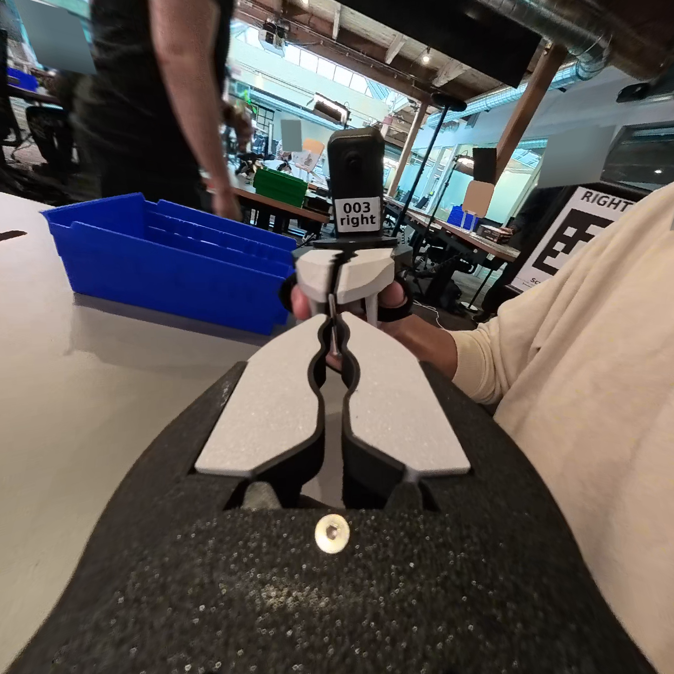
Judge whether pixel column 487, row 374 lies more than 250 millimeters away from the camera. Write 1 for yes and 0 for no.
1
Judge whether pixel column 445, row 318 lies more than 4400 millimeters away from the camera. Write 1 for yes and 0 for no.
0
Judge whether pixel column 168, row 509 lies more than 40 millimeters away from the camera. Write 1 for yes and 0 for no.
1
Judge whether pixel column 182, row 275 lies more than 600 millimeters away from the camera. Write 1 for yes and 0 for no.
0
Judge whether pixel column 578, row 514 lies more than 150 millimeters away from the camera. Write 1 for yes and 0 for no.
1
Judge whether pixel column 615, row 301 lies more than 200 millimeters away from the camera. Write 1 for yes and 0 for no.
1
